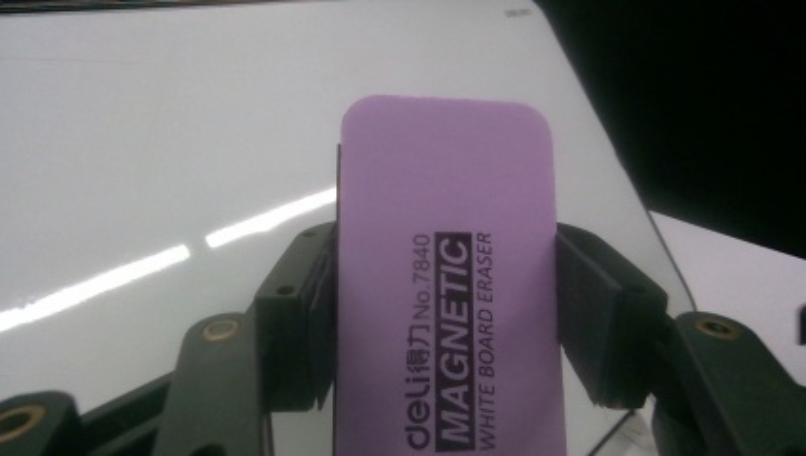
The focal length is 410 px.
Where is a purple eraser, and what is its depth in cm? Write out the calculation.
Location: (449, 377)
Edges: (339, 276), (554, 276)
Size in pixels = 554 − 339 = 215 px
Physical size ≈ 4.8 cm
Depth = focal length × physical size ÷ size in pixels = 410 × 4.8 ÷ 215 = 9.2 cm
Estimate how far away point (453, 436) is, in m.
0.088
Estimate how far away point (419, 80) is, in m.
0.248
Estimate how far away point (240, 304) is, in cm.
17.2
